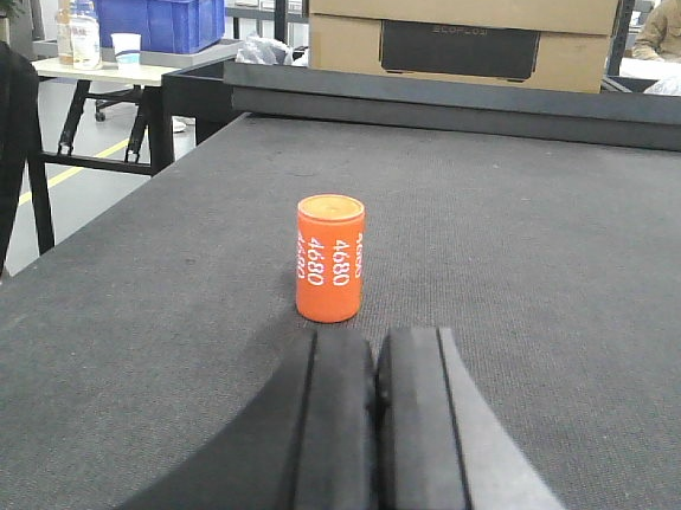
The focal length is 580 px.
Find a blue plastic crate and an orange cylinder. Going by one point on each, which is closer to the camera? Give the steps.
Blue plastic crate: at (154, 13), depth: about 136.5 cm
Orange cylinder: at (331, 258), depth: about 37.7 cm
Comparison: 37.7 < 136.5
Closer: orange cylinder
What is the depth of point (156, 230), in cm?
52.3
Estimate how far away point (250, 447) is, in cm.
7.5
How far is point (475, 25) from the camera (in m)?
0.863
